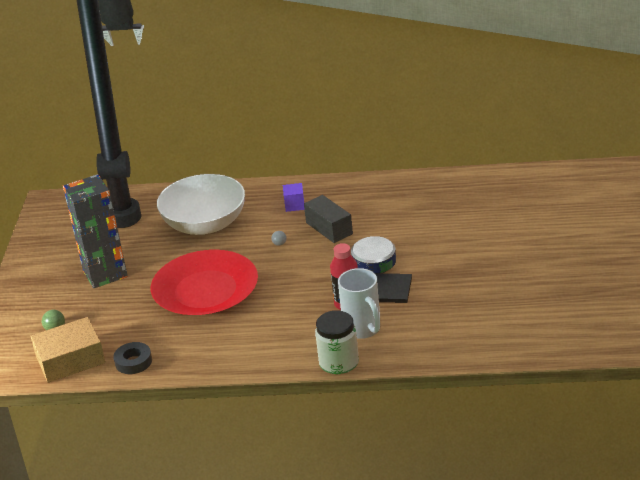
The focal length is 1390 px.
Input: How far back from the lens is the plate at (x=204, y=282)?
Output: 2.67 metres
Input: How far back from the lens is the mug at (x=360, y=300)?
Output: 2.44 metres
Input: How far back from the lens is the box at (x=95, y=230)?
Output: 2.63 metres
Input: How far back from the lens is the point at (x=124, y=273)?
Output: 2.70 metres
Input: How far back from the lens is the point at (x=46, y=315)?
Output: 2.57 metres
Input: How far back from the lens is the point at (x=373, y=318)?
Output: 2.48 metres
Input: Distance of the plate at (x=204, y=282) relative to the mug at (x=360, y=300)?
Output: 0.37 metres
